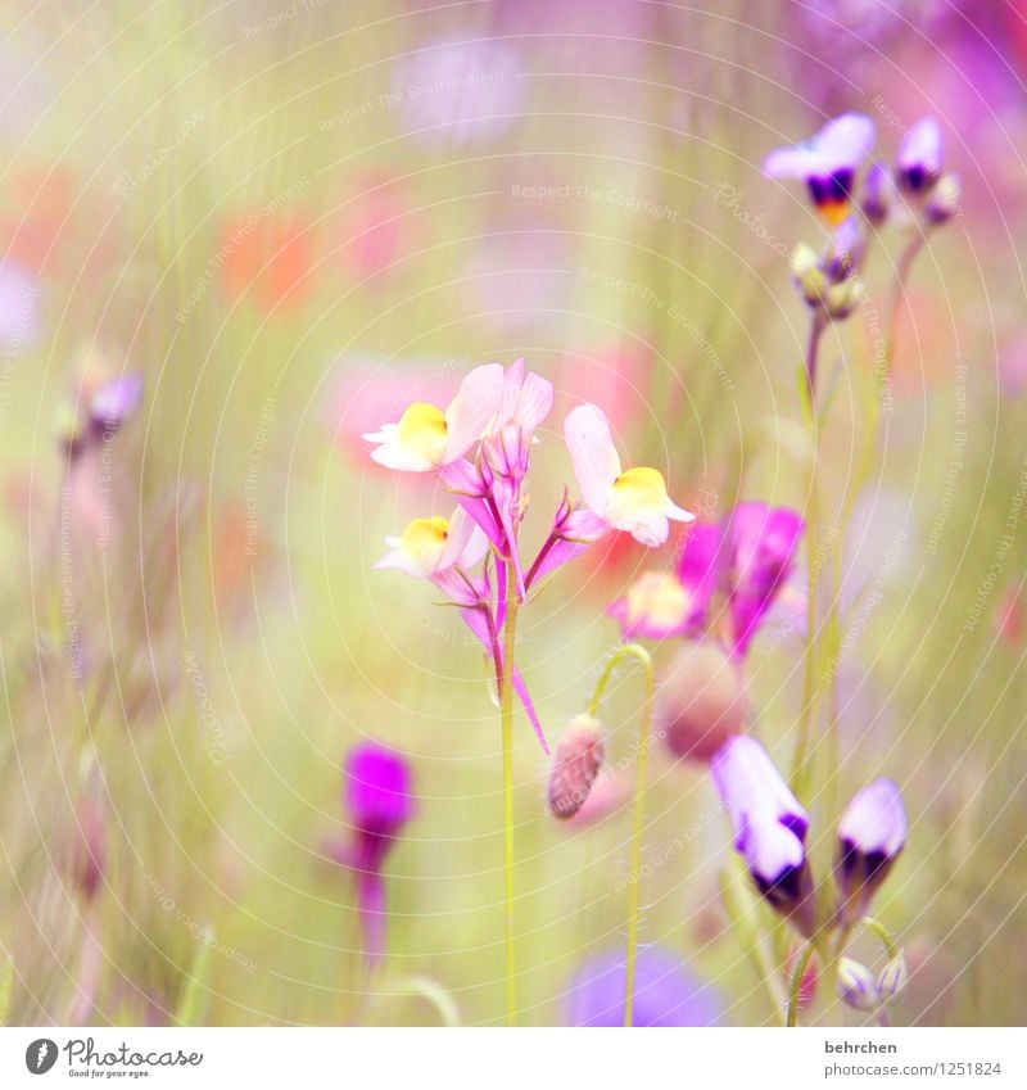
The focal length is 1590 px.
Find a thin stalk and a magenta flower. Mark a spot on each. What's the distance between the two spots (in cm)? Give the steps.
Thin stalk: pixel (811, 577), depth ≈ 18.8 cm
Magenta flower: pixel (374, 830), depth ≈ 18.5 cm
Gap across the image ≈ 5.9 cm
Depth gap = 18.8 - 18.5 = 0.3 cm
Straight-line distance = √(gap across the image² + depth gap²) = √(5.9² + 0.3²) = 5.9 cm
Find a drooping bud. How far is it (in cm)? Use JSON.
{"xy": [869, 844], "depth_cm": 18.4}
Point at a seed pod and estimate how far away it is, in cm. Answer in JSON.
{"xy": [700, 702], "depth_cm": 18.6}
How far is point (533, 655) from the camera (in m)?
0.185
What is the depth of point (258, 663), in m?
0.185
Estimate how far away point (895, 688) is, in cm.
19.0
